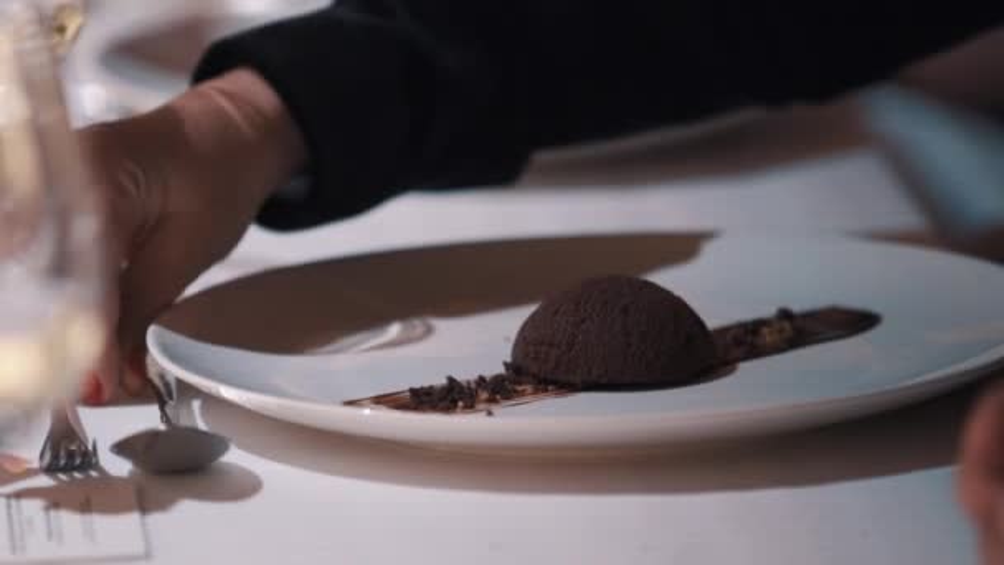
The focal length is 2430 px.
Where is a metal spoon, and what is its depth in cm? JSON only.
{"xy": [170, 440], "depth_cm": 75.1}
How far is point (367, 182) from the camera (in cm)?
100.9
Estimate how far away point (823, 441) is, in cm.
76.0
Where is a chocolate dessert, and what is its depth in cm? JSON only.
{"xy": [623, 346], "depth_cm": 78.2}
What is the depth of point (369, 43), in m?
1.02
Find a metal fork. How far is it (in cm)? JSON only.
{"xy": [66, 445], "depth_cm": 75.7}
